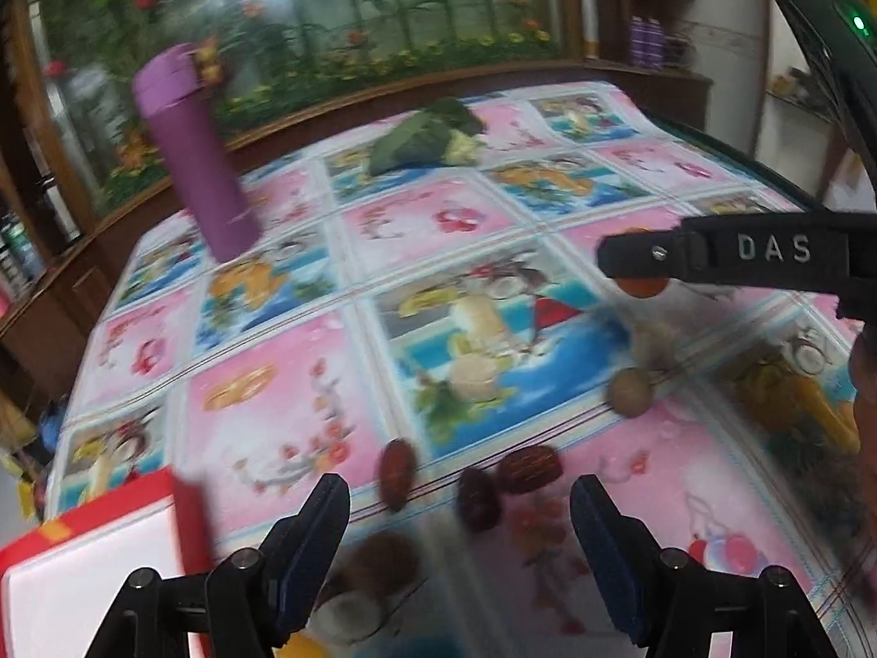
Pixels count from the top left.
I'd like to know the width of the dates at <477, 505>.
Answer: 1.8 centimetres.
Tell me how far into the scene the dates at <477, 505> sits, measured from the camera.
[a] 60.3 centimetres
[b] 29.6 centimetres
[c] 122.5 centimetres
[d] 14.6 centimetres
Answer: d
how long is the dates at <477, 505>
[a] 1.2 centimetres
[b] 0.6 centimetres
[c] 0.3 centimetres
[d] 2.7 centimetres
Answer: d
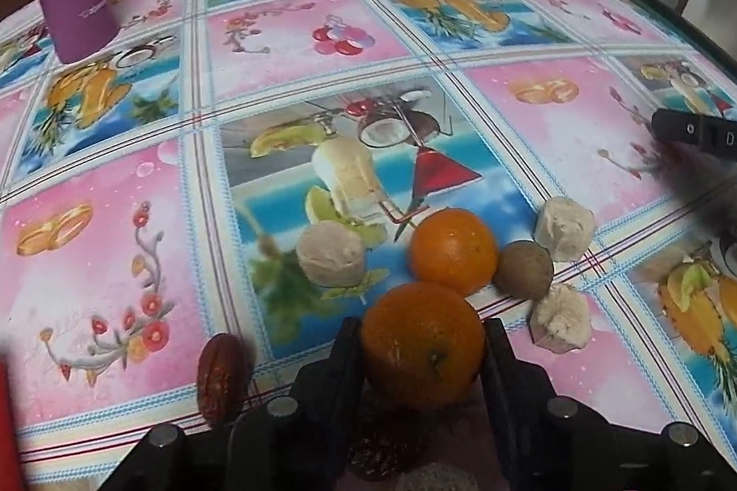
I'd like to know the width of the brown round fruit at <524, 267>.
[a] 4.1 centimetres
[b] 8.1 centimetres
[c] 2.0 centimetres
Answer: c
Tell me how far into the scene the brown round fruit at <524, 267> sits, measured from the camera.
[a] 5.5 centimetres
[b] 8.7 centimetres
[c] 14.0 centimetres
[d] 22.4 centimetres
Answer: c
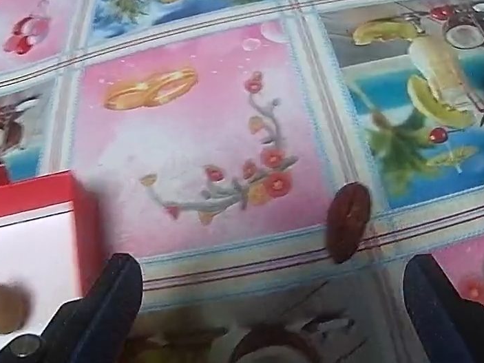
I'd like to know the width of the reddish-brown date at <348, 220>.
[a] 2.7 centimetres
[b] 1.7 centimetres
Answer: b
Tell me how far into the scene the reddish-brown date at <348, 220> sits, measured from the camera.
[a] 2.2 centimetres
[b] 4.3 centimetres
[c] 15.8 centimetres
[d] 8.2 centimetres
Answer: c
